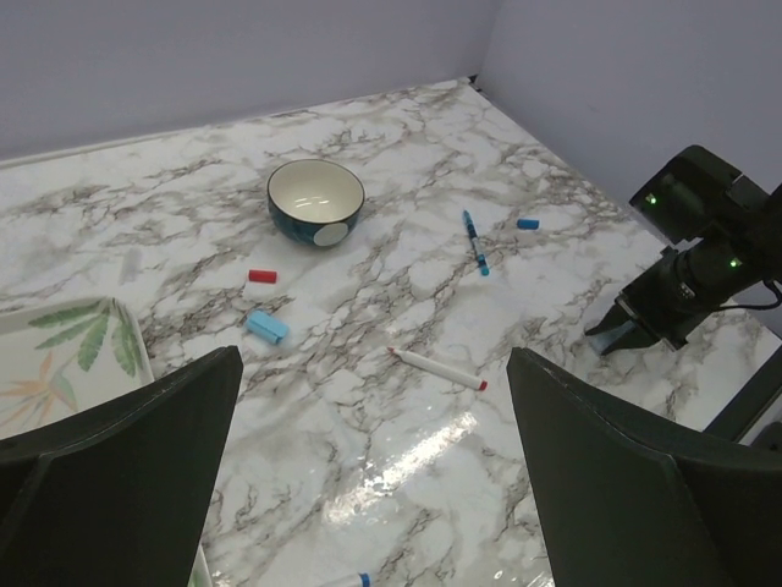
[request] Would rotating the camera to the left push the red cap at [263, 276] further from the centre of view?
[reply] no
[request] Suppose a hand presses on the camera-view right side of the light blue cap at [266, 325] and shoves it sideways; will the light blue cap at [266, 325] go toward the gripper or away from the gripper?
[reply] away from the gripper
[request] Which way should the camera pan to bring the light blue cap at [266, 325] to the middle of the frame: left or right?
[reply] left
